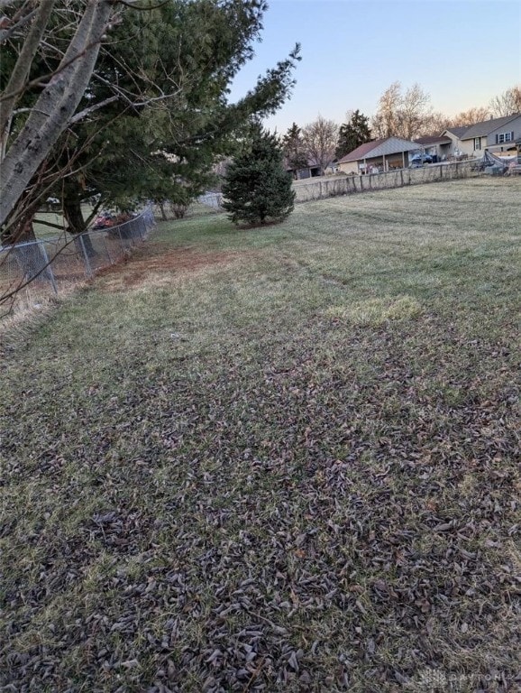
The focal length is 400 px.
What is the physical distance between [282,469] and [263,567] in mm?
769

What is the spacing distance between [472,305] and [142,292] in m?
6.17

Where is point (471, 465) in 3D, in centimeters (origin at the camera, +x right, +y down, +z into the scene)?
(139, 78, 261)

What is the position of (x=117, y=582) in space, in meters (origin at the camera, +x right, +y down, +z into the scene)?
(-0.76, 1.25, 2.11)

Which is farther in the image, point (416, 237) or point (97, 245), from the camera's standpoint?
point (97, 245)

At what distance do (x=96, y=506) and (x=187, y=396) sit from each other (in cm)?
143

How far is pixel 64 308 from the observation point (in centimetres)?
769

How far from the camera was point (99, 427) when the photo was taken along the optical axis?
356cm

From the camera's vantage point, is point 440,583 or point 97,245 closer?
point 440,583

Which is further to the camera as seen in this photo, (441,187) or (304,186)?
(304,186)

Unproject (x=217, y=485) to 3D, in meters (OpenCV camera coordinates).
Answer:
(-0.29, 0.96, 2.74)

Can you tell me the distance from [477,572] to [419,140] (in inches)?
2685

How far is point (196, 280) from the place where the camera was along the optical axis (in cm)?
905

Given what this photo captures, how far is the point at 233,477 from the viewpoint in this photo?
2.80m

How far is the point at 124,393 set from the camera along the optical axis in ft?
13.4

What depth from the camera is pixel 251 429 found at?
330 centimetres

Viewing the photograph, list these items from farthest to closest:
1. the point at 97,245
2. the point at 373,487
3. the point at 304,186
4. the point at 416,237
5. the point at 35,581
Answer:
the point at 304,186, the point at 97,245, the point at 416,237, the point at 373,487, the point at 35,581

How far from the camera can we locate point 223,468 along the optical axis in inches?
114

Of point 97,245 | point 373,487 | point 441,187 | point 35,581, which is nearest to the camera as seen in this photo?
point 35,581

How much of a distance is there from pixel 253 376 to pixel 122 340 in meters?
2.43

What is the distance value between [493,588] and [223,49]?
1034 cm

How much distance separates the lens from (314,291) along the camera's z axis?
6.74 m

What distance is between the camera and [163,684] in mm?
1656
